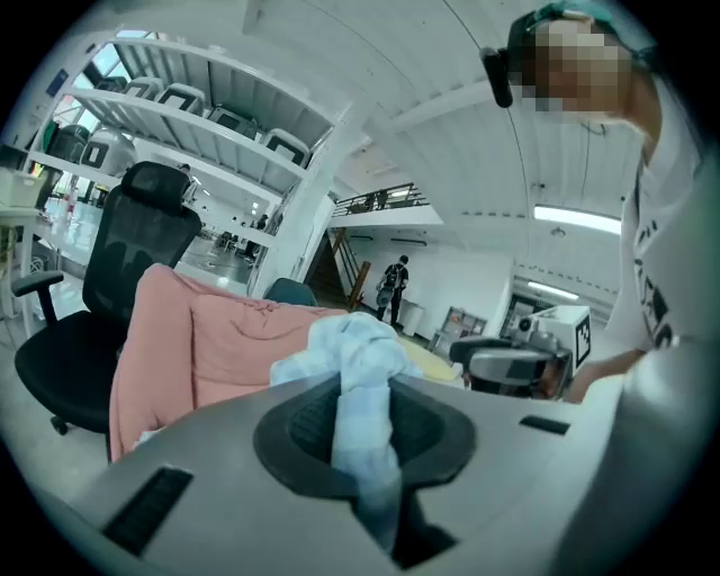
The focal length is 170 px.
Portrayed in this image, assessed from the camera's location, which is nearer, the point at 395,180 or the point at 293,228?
the point at 293,228

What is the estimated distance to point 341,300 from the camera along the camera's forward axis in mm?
4428

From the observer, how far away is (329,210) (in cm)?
341.5

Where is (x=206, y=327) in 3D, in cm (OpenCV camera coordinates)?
(-34.4, 8.9, 30.6)

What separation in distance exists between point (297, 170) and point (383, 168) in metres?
7.82

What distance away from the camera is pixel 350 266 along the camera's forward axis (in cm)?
499.7

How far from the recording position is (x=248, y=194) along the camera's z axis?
18.128ft

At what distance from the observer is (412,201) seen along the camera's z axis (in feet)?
13.01

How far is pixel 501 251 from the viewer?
307.6 cm

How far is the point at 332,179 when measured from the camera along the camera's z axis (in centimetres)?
134.0

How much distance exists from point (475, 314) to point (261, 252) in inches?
153.72

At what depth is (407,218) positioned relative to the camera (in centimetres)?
366.9

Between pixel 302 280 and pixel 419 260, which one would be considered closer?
pixel 302 280

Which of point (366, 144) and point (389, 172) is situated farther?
point (389, 172)

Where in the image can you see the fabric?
[360,371]

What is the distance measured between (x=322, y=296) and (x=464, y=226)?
343.9 centimetres

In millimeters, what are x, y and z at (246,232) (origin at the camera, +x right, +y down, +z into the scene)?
(-561, -287, 750)

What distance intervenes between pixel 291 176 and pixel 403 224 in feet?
10.92
